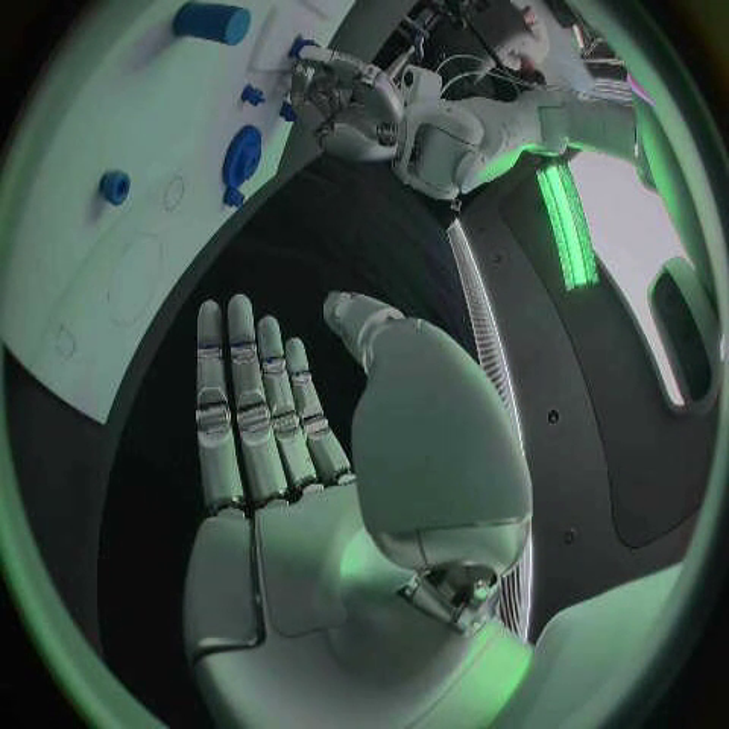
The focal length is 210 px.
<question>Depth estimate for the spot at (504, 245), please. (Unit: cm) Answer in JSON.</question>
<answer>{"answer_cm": 193.6}</answer>
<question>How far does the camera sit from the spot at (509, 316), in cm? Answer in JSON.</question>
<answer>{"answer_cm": 174.2}</answer>
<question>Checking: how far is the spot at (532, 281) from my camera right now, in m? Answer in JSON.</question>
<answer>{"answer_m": 1.535}</answer>
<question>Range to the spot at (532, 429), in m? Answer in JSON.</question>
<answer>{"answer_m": 1.270}</answer>
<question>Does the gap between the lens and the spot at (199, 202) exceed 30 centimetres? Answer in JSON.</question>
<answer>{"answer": false}</answer>
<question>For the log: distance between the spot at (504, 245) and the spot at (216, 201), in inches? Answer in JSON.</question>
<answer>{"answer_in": 110.2}</answer>
